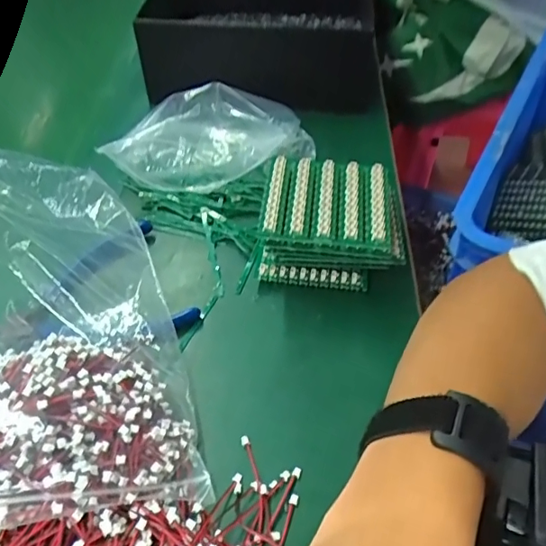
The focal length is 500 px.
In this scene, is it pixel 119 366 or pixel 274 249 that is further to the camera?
pixel 274 249

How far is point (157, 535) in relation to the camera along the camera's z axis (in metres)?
0.25

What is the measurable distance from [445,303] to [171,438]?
0.647 ft

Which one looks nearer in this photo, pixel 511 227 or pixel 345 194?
pixel 345 194

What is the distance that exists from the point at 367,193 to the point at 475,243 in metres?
0.17

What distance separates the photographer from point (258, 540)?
10.20 inches

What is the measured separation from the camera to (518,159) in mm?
818

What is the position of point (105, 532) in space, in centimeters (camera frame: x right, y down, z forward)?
(-7.9, 12.3, 23.7)

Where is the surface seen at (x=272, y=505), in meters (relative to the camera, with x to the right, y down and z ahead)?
(0.000, 0.128, 0.277)

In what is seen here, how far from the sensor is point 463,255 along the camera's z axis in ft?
1.67

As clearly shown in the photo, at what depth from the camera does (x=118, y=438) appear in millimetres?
267

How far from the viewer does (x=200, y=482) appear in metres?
0.28

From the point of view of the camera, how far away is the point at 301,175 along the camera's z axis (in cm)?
37.0

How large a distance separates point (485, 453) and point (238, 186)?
0.30 metres

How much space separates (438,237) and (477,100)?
55.7cm

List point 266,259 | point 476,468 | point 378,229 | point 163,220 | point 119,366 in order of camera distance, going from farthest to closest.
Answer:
point 163,220 → point 266,259 → point 378,229 → point 119,366 → point 476,468

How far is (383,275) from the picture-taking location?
0.37 meters

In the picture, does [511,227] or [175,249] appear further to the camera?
[511,227]

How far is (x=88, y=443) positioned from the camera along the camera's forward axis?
0.26 m

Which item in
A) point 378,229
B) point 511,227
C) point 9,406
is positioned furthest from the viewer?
point 511,227

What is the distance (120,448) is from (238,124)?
0.30 m

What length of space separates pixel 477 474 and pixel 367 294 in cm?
17.9

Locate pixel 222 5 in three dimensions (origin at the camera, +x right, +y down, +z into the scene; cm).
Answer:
(-11.5, -60.6, 114.0)
